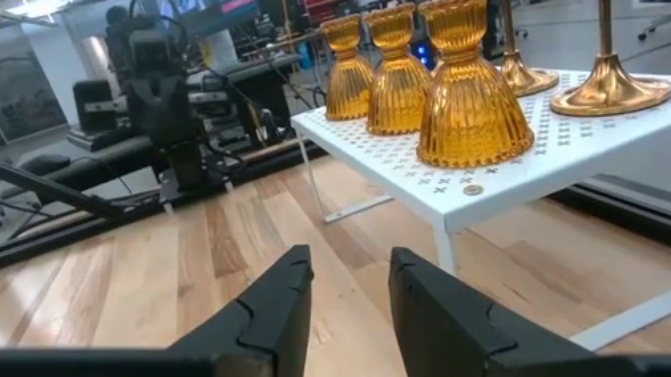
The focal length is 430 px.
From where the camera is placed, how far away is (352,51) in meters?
0.402

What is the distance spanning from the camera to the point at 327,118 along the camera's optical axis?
0.437m

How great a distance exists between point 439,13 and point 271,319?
0.730 feet

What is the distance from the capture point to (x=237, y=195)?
699mm

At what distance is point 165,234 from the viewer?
62.4cm

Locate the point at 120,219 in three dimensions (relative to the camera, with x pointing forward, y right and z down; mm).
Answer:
(696, -360, 52)

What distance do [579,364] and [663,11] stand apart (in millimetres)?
5712

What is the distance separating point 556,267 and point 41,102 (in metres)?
4.620

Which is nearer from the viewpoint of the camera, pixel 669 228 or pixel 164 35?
pixel 669 228

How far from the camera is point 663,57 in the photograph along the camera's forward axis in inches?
138.01

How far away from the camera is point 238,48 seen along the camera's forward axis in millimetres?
1255

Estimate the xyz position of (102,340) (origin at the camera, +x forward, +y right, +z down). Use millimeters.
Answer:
(413, -232, 152)

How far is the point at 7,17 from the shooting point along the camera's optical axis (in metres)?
3.620

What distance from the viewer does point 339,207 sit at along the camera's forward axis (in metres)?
0.562

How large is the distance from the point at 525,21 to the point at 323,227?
5.944 metres

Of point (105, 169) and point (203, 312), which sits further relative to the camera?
point (105, 169)

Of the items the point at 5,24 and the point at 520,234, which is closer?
the point at 520,234
